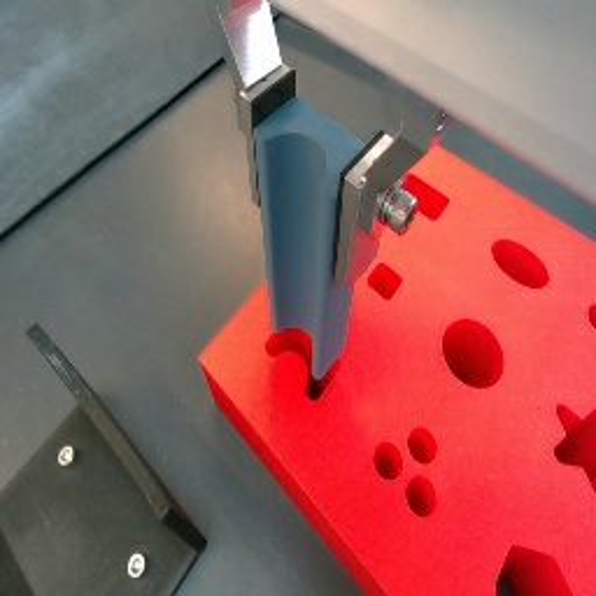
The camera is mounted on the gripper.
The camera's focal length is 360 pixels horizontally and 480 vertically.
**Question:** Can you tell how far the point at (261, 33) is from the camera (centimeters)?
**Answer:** The point at (261, 33) appears at a camera distance of 12.4 cm.

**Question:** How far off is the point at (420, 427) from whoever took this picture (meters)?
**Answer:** The range from the camera to the point at (420, 427) is 0.197 m.

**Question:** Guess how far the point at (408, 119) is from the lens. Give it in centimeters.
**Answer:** The point at (408, 119) sits 9.4 cm from the camera.

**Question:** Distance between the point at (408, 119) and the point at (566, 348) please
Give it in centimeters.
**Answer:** A string stretched from the point at (408, 119) to the point at (566, 348) would measure 18.9 cm.

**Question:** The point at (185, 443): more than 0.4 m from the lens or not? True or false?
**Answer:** False

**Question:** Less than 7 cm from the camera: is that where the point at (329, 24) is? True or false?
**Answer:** False

